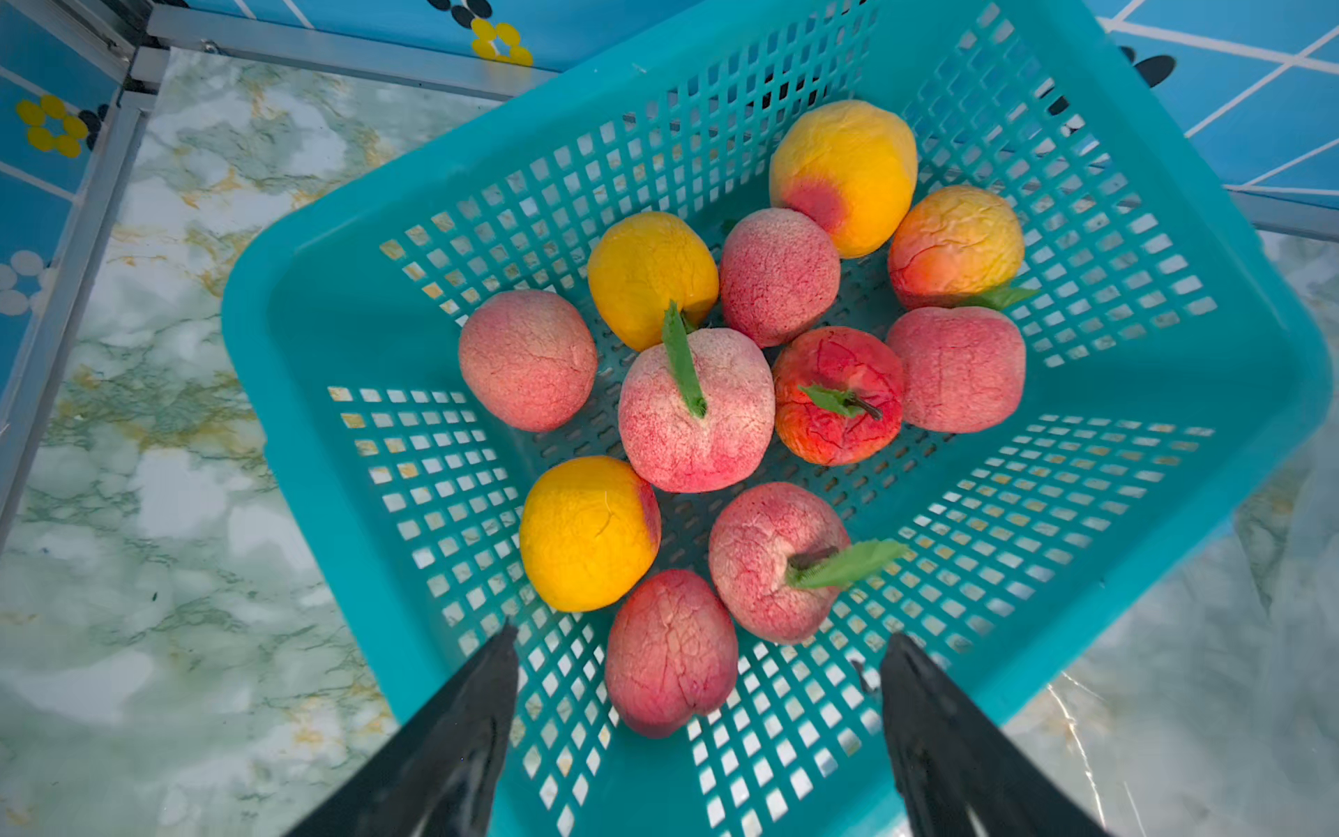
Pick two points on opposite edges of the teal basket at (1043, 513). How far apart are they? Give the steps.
True size ≈ 36.5 cm
Opposite edges: (358, 640), (1223, 194)
Apparent size = √((1223 − 358)² + (640 − 194)²) = 973 px
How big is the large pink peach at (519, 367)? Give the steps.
True size ≈ 6.0 cm
Opposite edges: (482, 405), (576, 311)
Apparent size = √((576 − 482)² + (405 − 311)²) = 133 px
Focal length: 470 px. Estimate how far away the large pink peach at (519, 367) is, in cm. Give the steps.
Distance from the camera = focal length × true size / apparent size = 470 × 6.0 / 133 = 21.2 cm
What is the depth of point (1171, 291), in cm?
21.4
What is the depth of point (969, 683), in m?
0.16
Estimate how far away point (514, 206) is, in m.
0.20
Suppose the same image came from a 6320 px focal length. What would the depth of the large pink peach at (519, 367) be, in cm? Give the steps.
Distance from the camera = focal length × true size / apparent size = 6320 × 6.0 / 133 = 285.1 cm
